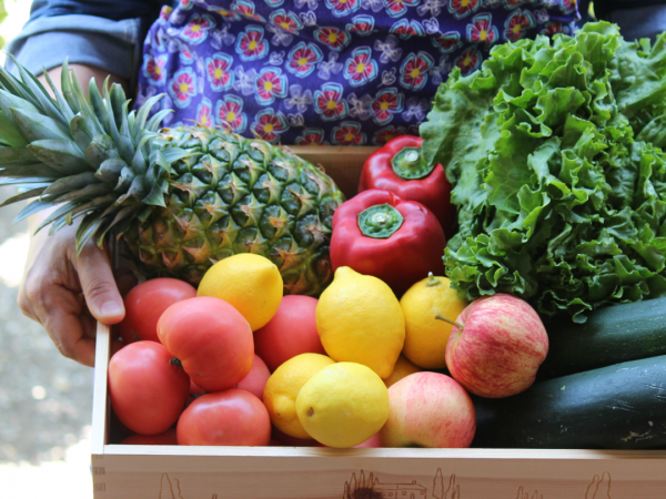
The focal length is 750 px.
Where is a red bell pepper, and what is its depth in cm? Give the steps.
Position in the image: (387, 238)
Edges: (333, 221), (441, 257)
Span in the image = sqrt((441 - 333)^2 + (257 - 221)^2) = 114 px
Physical span: about 9.1 cm
Depth = focal length * physical span / span in the image = 750 * 9.1 / 114 = 59.9 cm
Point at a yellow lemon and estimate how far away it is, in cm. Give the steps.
Position in the image: (361, 322)
Edges: (335, 271), (390, 374)
Span in the image = sqrt((390 - 335)^2 + (374 - 271)^2) = 117 px
Physical span: about 8.4 cm
Depth = focal length * physical span / span in the image = 750 * 8.4 / 117 = 53.8 cm
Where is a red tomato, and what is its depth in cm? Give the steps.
Position in the image: (209, 340)
Edges: (171, 305), (244, 376)
Span in the image = sqrt((244 - 171)^2 + (376 - 305)^2) = 102 px
Physical span: about 6.8 cm
Depth = focal length * physical span / span in the image = 750 * 6.8 / 102 = 50.0 cm
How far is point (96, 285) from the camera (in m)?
0.567
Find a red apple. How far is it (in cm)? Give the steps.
Position in the image: (496, 346)
Edges: (470, 391), (524, 302)
Span in the image = sqrt((524 - 470)^2 + (391 - 302)^2) = 104 px
Physical span: about 7.0 cm
Depth = focal length * physical span / span in the image = 750 * 7.0 / 104 = 50.5 cm
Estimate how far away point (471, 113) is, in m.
0.620
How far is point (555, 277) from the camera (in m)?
0.528
